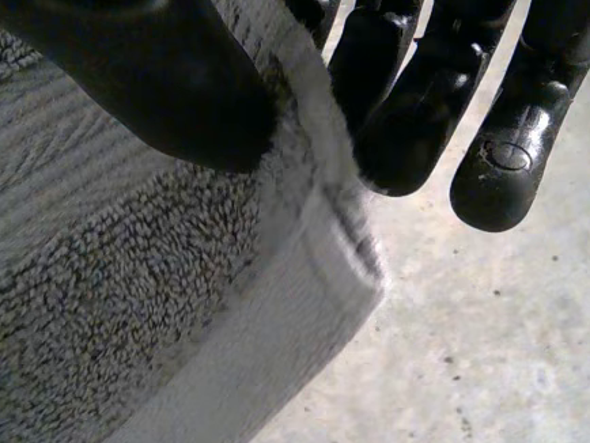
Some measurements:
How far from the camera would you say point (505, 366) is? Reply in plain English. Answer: Measured from the camera, point (505, 366) is 648 millimeters away.
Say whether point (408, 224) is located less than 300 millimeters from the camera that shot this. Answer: no
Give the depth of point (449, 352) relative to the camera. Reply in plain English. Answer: The z-distance from the camera to point (449, 352) is 632 millimeters.
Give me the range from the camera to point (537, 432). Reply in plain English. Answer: The camera is separated from point (537, 432) by 624 millimeters.
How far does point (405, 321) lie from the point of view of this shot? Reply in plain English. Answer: Point (405, 321) has a depth from the camera of 632 millimeters.
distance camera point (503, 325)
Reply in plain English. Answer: Measured from the camera, point (503, 325) is 673 millimeters away.
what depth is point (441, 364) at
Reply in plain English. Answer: The distance between the lens and point (441, 364) is 623 millimeters.
